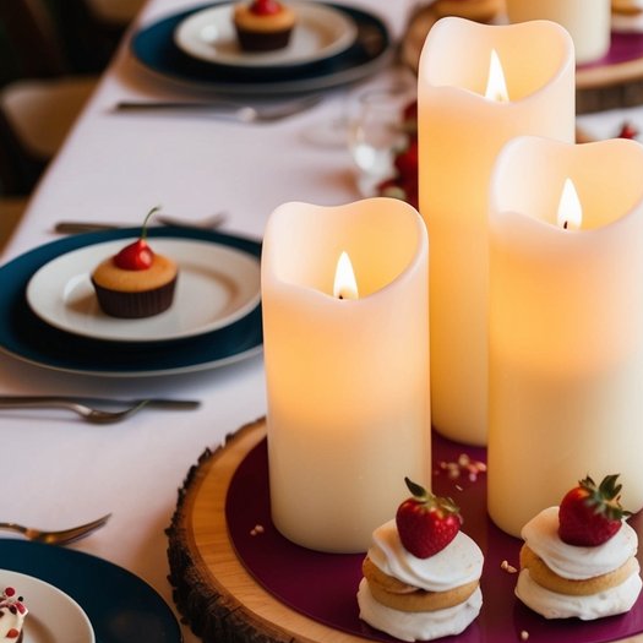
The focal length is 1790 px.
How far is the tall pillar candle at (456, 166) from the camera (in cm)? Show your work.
Edges: (483, 24), (483, 445)
True size ≈ 31.2 cm
Size in the image = 445 - 24 = 421 px
Distance = focal length · true size / size in the image = 1790 · 31.2 / 421 = 132.7 cm
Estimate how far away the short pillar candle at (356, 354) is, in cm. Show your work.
Edges: (343, 205), (351, 554)
True size ≈ 23.6 cm
Size in the image = √((351 - 343)² + (554 - 205)²) = 349 px
Distance = focal length · true size / size in the image = 1790 · 23.6 / 349 = 121.0 cm
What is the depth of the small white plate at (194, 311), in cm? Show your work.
Edges: (26, 289), (260, 289)
True size ≈ 22.0 cm
Size in the image = 260 - 26 = 234 px
Distance = focal length · true size / size in the image = 1790 · 22.0 / 234 = 168.3 cm
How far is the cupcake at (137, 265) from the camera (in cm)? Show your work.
Edges: (152, 208), (152, 317)
True size ≈ 10.0 cm
Size in the image = 317 - 208 = 109 px
Distance = focal length · true size / size in the image = 1790 · 10.0 / 109 = 164.2 cm
